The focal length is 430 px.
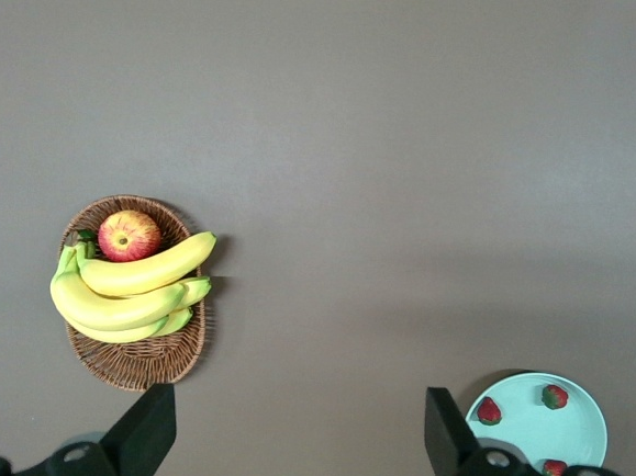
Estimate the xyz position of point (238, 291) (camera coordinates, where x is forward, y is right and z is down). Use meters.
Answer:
(0.617, -0.114, 0.077)

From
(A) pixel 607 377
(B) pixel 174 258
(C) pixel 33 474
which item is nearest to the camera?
(C) pixel 33 474

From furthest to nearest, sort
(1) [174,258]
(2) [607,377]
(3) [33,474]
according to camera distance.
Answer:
(2) [607,377]
(1) [174,258]
(3) [33,474]

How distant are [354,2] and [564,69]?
0.29 metres

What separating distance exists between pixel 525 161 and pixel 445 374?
0.32m

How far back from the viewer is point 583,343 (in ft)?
1.91

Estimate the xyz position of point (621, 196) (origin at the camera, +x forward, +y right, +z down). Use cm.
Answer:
(56.5, 41.1, -5.6)

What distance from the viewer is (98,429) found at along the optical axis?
0.65 meters

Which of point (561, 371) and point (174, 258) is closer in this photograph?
point (174, 258)

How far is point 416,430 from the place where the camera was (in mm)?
611

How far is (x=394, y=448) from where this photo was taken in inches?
24.24

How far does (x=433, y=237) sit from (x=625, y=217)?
0.856ft

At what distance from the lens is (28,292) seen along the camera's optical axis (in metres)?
0.64

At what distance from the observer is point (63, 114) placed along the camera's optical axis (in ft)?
2.02

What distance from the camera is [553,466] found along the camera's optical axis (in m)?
0.58

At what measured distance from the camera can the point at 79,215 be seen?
593 millimetres

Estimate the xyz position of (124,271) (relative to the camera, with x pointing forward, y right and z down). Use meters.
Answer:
(0.535, -0.242, 0.042)

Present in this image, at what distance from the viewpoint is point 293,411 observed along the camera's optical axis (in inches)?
24.60

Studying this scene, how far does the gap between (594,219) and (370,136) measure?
32.7 cm

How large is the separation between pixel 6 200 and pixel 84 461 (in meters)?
0.68

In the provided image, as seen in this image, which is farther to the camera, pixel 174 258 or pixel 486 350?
pixel 486 350

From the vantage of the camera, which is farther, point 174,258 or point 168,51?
point 168,51

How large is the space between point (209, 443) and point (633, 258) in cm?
66.8
